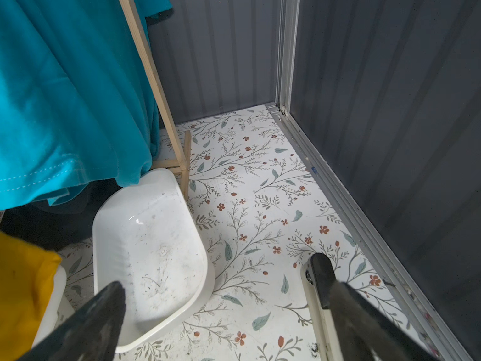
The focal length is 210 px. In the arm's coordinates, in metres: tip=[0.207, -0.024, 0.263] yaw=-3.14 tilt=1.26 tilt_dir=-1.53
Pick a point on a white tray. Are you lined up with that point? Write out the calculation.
White tray: pixel (148, 245)
Spot straight below the gripper: below the image
Offset right in the image ≈ -0.184 m
Offset up in the image ≈ 0.159 m
Image right, in the arm's axes = (cos(yaw), sin(yaw)) = (cos(-3.14), sin(-3.14)) = (-1.000, -0.002)
Image up, in the arm's axes = (-sin(yaw), cos(yaw)) = (0.002, -1.000)
Move = offset right × image right + offset up × image up = -0.184 × (-1.000, -0.002) + 0.159 × (0.002, -1.000) = (0.184, -0.159) m
Goal = tip + move = (0.207, -0.024) + (0.184, -0.159) = (0.391, -0.183) m
Length of the move = √(0.184² + (-0.159)²) = 0.243 m
Lined up (within 0.02 m)? 0.243 ≥ 0.02, so no
